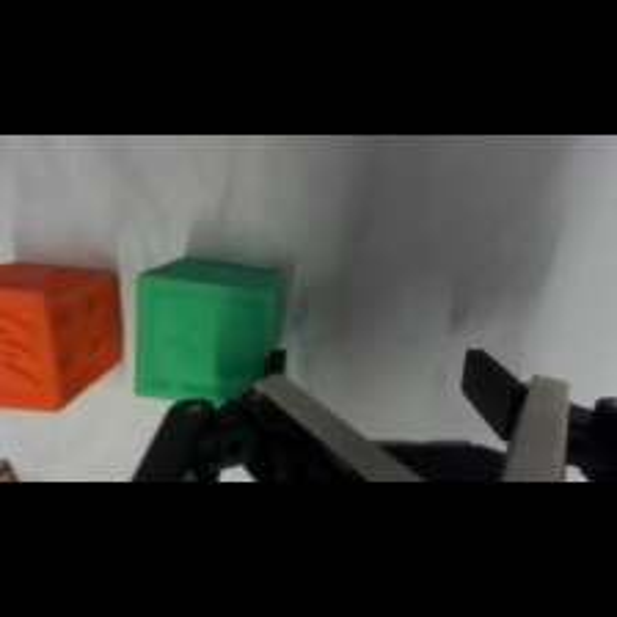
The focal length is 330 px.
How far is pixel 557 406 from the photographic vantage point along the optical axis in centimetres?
9.6

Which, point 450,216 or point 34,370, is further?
point 450,216

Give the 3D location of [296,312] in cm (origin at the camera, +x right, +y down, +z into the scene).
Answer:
(-0.7, 0.0, 18.0)

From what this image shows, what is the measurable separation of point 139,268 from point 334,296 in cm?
10.3

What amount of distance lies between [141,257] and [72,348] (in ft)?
0.177

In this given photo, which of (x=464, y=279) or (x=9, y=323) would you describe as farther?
(x=464, y=279)

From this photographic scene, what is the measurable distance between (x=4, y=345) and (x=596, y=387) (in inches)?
11.48

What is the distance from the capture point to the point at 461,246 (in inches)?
6.73

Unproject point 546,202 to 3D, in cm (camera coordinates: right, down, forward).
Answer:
(11.8, -5.5, 16.6)

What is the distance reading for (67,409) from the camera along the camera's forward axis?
0.194 meters

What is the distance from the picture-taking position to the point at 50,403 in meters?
0.140

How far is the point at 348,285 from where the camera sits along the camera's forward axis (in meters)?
0.176

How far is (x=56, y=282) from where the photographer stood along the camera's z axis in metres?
0.148

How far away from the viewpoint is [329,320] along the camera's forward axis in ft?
0.594

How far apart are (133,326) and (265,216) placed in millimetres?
94

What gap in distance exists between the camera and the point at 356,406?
0.635 feet

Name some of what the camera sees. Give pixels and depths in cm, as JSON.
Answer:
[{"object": "red block", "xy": [56, 334], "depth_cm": 13.7}]

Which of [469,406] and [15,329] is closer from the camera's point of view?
[15,329]
